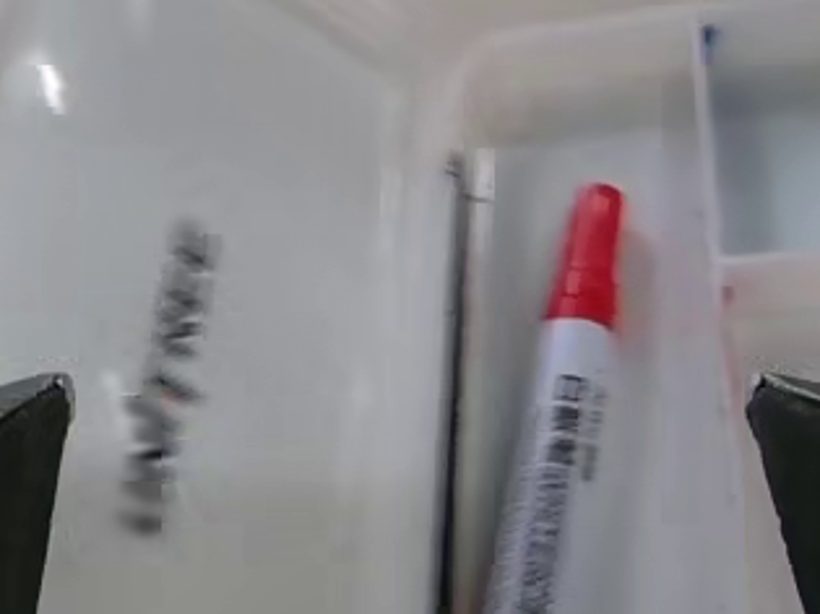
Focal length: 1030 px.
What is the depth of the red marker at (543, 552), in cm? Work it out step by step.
Real size ≈ 1.5 cm
Edges: (499, 544), (591, 561)
Size in the image = √((591 − 499)² + (561 − 544)²) = 94 px
Distance from the camera = focal length × real size ÷ size in the image = 1030 × 1.5 ÷ 94 = 16.4 cm
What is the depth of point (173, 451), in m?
0.15
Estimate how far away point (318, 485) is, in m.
0.17
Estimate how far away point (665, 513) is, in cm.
16.8
